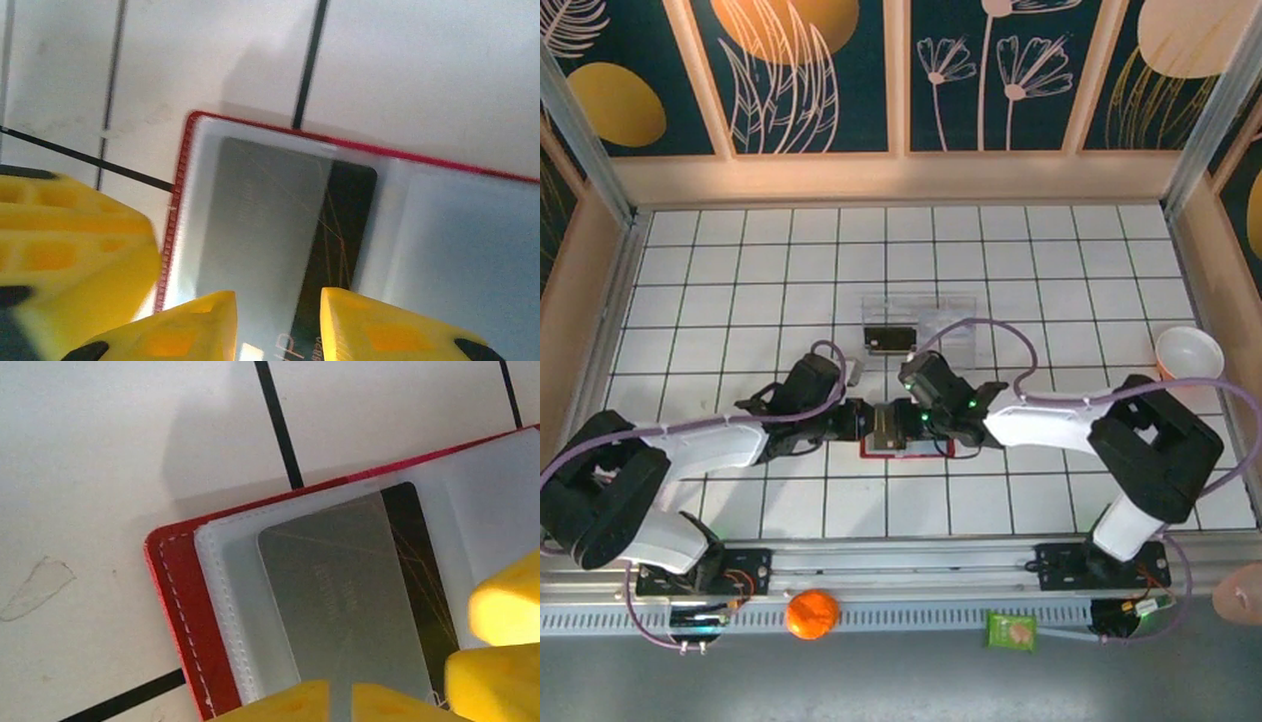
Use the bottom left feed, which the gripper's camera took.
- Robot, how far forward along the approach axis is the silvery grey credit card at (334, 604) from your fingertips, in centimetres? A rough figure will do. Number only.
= 3
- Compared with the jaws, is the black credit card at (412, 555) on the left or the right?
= right
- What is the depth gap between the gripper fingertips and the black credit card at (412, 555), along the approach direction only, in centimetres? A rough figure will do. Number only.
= 5
